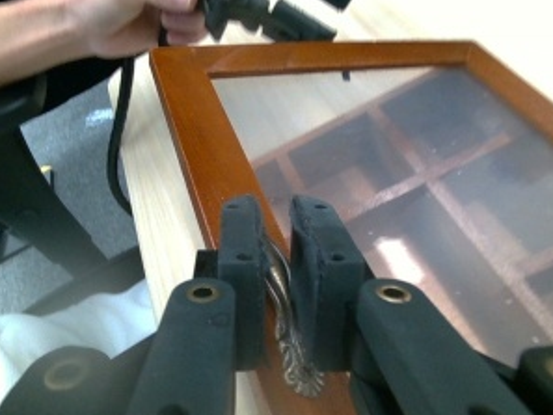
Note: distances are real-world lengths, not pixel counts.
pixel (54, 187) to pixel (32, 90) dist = 4.7 feet.
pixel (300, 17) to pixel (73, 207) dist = 4.9 feet.
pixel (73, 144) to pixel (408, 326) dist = 6.1 feet.
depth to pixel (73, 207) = 4.9 feet.
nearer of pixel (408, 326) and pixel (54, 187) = Pixel (408, 326).
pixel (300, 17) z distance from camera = 0.8 feet.
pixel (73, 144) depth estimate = 5.5 feet.
